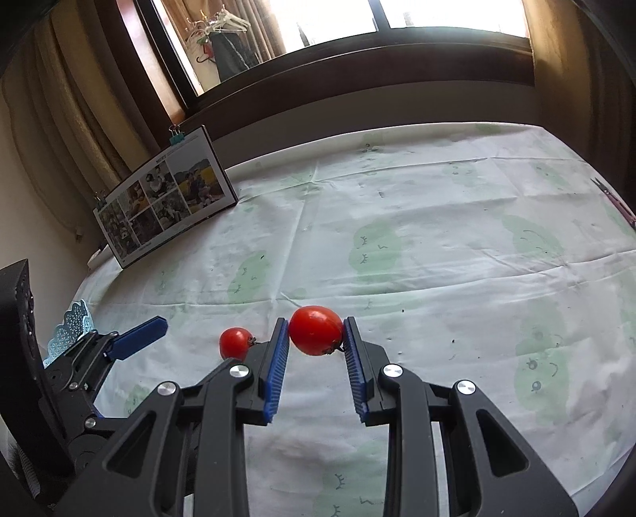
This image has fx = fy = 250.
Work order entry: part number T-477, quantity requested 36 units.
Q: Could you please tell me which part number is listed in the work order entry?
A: The part number listed is T-477.
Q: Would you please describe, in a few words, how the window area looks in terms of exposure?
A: Very bright and overexposed
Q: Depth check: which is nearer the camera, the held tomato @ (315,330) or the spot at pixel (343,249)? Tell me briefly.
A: Going with the held tomato @ (315,330).
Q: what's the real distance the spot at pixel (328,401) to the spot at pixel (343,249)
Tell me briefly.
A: About 132 mm apart.
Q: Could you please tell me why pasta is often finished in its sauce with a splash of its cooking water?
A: The starch helps the sauce cling
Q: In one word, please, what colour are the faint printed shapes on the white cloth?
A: Green
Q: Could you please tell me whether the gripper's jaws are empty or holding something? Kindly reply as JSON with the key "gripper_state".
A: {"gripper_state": "holding something"}
